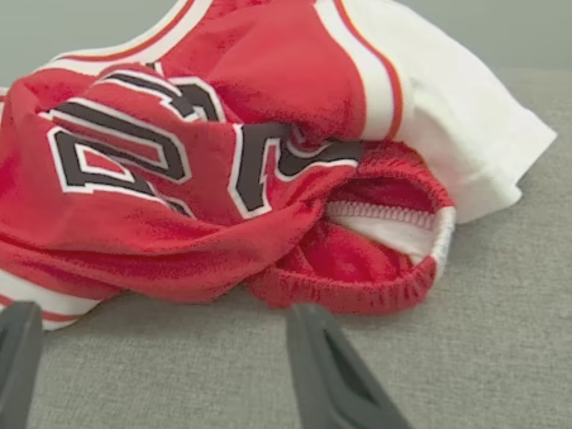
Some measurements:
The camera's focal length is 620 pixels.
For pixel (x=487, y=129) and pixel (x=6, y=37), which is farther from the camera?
Pixel (x=6, y=37).
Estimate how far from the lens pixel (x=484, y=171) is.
That's 237 millimeters.
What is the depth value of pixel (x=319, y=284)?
Approximately 220 millimeters.
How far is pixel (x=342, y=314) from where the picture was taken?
Depth: 235 millimeters.
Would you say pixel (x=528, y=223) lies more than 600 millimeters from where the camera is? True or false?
false
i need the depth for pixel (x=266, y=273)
About 223 millimeters.
